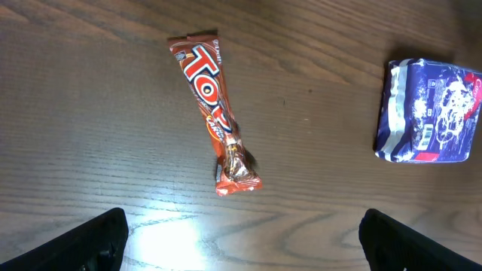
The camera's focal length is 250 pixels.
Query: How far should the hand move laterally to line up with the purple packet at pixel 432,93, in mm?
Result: 233 mm to the right
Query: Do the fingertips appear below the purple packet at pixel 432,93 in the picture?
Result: yes
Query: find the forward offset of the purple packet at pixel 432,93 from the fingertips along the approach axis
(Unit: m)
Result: 0.220 m
